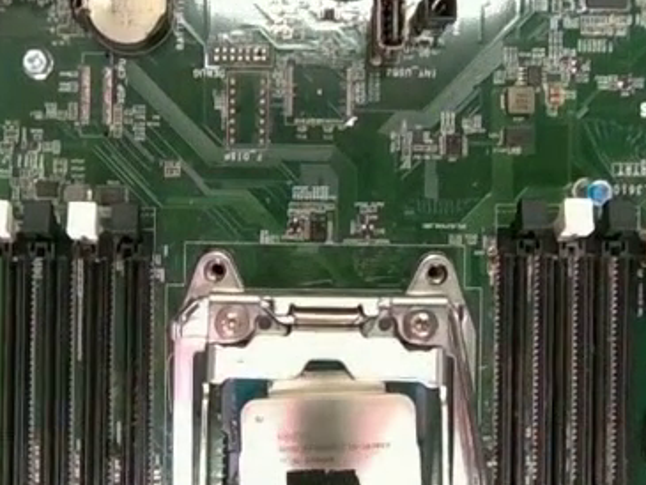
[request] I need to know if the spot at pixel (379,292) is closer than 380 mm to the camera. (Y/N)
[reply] Y
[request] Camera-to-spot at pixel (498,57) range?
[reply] 181 mm
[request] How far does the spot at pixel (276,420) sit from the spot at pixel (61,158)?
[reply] 85 mm
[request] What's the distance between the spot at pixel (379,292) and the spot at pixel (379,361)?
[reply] 17 mm
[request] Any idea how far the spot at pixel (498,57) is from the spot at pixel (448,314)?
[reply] 67 mm
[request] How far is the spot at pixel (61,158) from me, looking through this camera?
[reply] 175 mm
